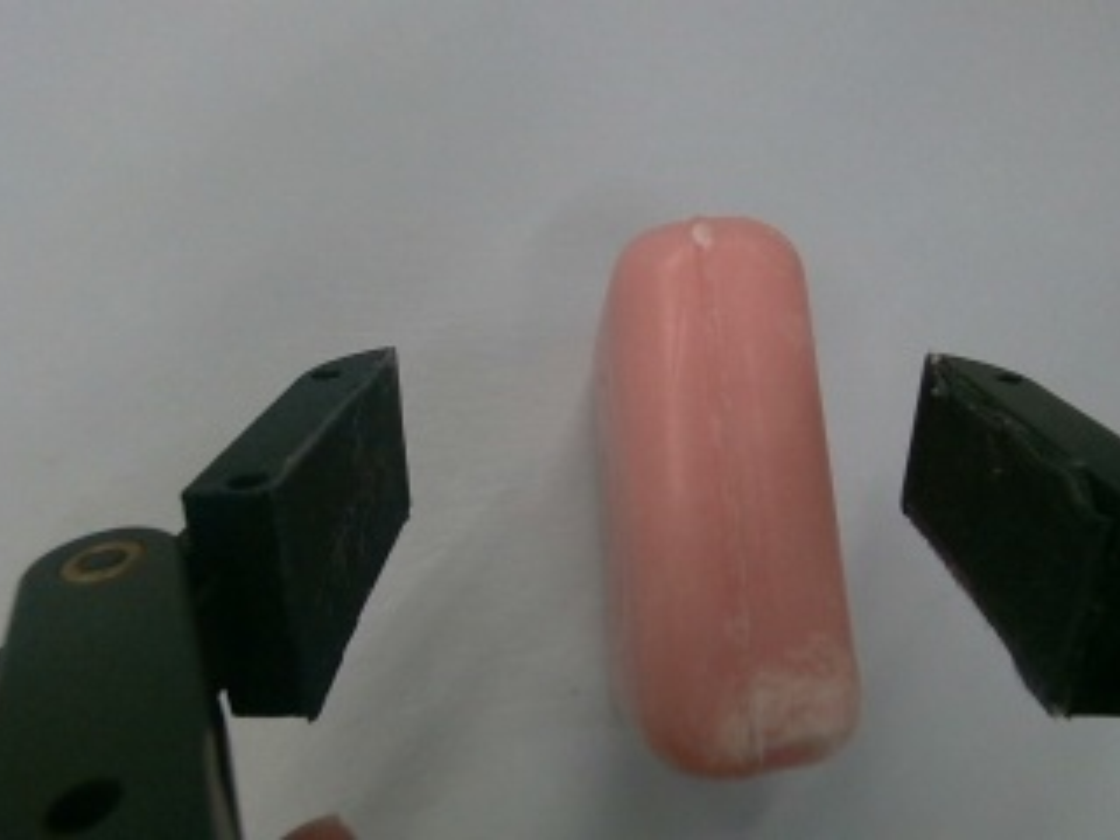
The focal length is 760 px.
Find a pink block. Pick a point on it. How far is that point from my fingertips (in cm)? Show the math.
Where the fingertips would meet: at (642, 387), depth ≈ 10.8 cm
Pink block: at (736, 656), depth ≈ 9.7 cm
Forward = object depth − fingertip depth = 9.7 − 10.8 = -1.1 cm
Right of the fingertips ≈ 1.2 cm
Down from the fingertips ≈ 3.5 cm
Straight-line distance = √(forward² + right² + down²) = √((-1.1)² + 1.2² + 3.5²) = 3.9 cm
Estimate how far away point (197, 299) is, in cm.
15.9
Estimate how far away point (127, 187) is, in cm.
16.4
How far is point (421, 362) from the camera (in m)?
0.16
